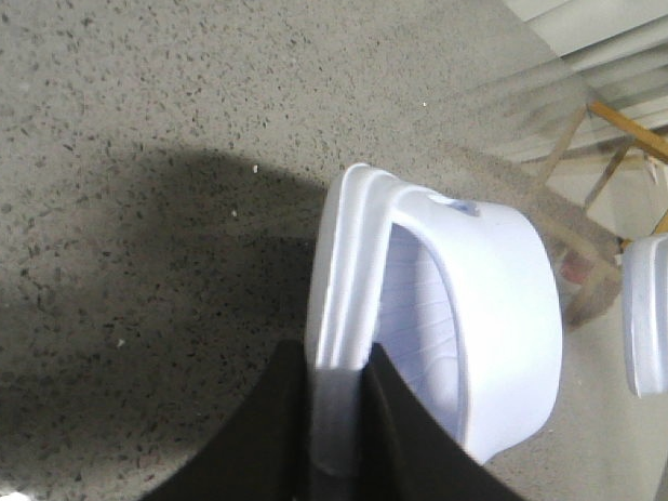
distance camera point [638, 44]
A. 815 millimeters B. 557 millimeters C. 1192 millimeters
A
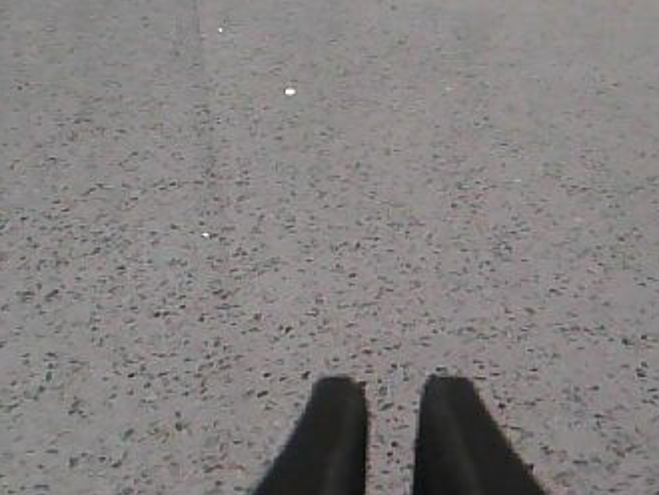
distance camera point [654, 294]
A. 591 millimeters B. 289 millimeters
B
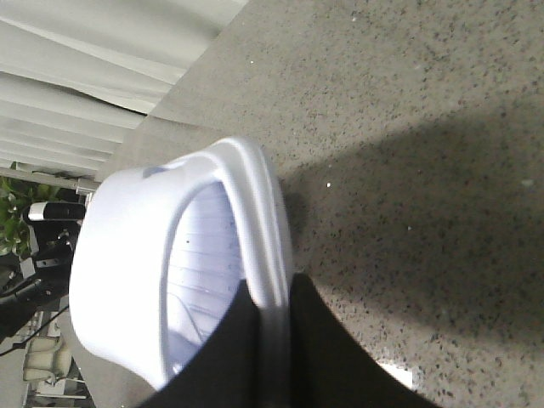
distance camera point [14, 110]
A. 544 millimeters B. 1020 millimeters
B
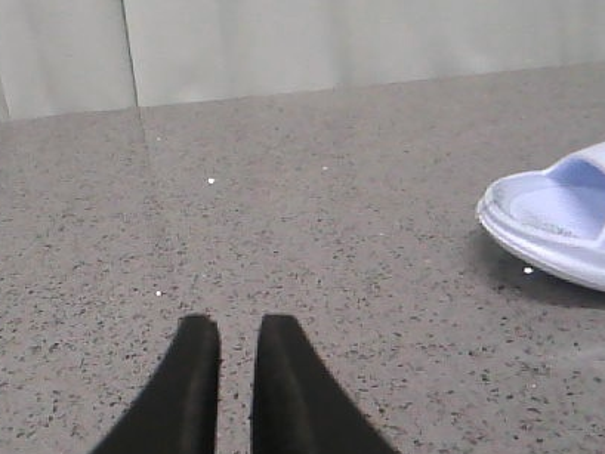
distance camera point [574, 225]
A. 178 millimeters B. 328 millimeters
B
